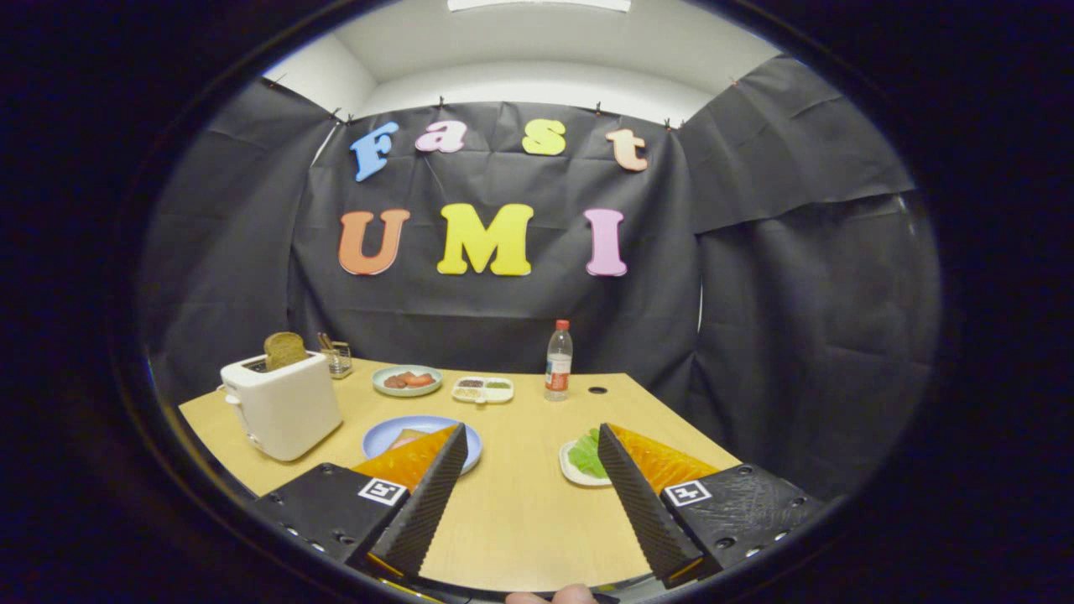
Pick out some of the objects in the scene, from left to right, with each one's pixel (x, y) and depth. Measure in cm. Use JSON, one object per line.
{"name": "glass cup", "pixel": [339, 356], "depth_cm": 60.1}
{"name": "orange letter", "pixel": [351, 257], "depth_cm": 87.9}
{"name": "blue plate", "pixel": [377, 440], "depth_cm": 33.1}
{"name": "white divided dish", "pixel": [477, 390], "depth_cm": 65.4}
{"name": "yellow letter", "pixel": [506, 234], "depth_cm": 97.8}
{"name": "yellow letter", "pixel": [544, 137], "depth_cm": 96.4}
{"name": "plastic bottle", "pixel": [560, 350], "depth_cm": 63.2}
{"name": "green lettuce", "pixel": [583, 455], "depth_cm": 36.0}
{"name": "orange letter", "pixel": [625, 143], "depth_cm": 98.6}

